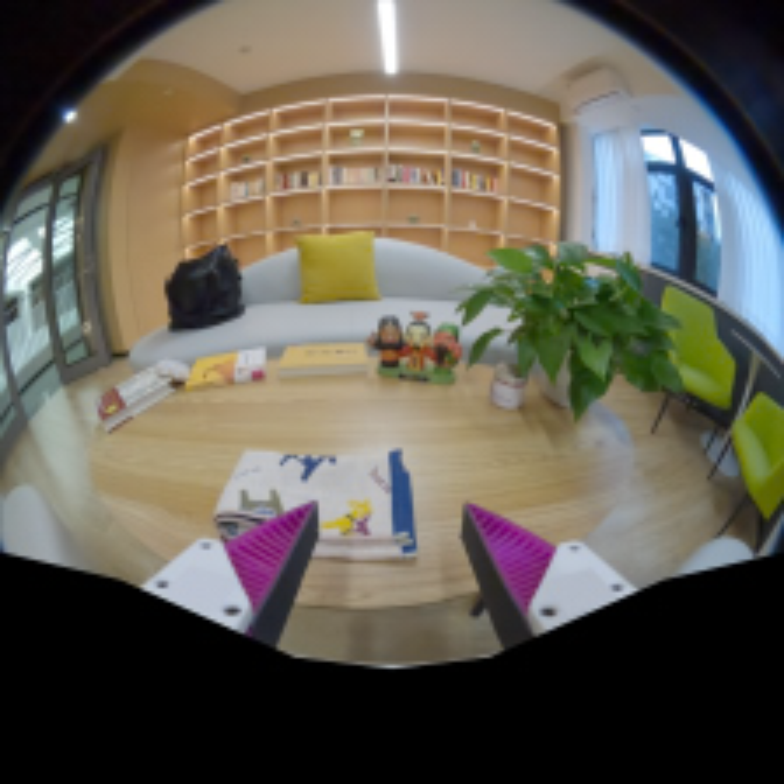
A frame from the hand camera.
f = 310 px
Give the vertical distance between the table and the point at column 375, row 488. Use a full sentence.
Measured up from the table, the point at column 375, row 488 is at 2.2 centimetres.
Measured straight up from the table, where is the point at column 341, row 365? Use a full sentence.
The point at column 341, row 365 is 2.0 centimetres above the table.
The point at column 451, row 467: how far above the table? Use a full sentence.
Relative to the table, the height of the point at column 451, row 467 is 0.0 centimetres.
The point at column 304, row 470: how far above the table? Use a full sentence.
Relative to the table, the height of the point at column 304, row 470 is 2.7 centimetres.
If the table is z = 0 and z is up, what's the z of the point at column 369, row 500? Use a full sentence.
Relative to the table, the height of the point at column 369, row 500 is 1.9 centimetres.
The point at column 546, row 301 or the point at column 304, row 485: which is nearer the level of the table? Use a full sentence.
The one that's lower is the point at column 304, row 485.
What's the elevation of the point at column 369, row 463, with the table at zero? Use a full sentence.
Measured up from the table, the point at column 369, row 463 is at 2.9 centimetres.
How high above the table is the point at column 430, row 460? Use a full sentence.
The point at column 430, row 460 is 0.0 centimetres above the table.
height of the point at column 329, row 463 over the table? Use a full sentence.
Relative to the table, the height of the point at column 329, row 463 is 2.9 centimetres.
